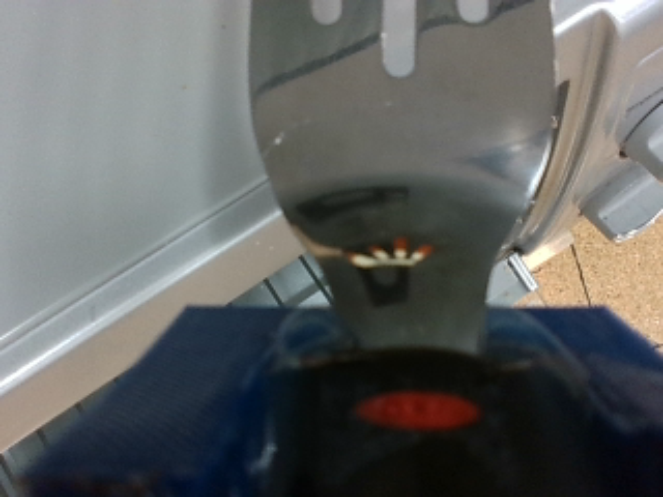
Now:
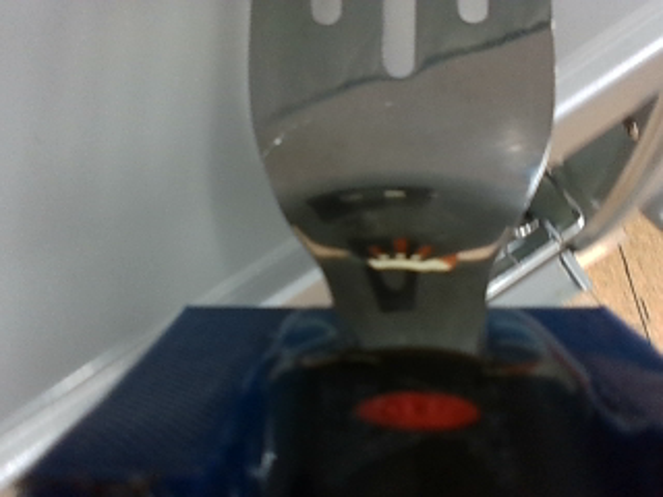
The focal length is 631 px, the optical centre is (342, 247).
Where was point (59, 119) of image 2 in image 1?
out of view
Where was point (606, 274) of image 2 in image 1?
[559, 279]
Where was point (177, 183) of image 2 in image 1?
[88, 158]
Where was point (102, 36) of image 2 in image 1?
[25, 19]
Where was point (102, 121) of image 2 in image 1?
[20, 99]
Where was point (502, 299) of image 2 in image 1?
hidden
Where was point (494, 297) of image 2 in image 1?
hidden
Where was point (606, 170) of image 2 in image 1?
hidden
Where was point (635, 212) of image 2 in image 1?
[573, 212]
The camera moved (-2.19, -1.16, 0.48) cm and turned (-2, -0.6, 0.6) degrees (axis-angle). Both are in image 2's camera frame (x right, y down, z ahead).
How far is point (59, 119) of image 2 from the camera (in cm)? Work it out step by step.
Match in image 1: out of view, so can't triangulate
Estimated depth ≈ 15.8 cm
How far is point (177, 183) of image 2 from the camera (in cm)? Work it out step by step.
Match in image 1: (88, 158)
Lens distortion: small
With the camera's turn undone = (88, 158) rotated by (2, 0.6, -0.6) degrees = (93, 138)
Shift in x = 93 − 177 = -84 px
Pixels from centre = 93 − 342 = -249 px
Depth = (focal length × move right − pixels from centre × move ahead) / shift = (631 × (-2.19) − (-249) × 0.48) / (-84) = (-1381.89 − (-119.52)) / (-84) = -1262.37 / (-84) = 15.0 cm
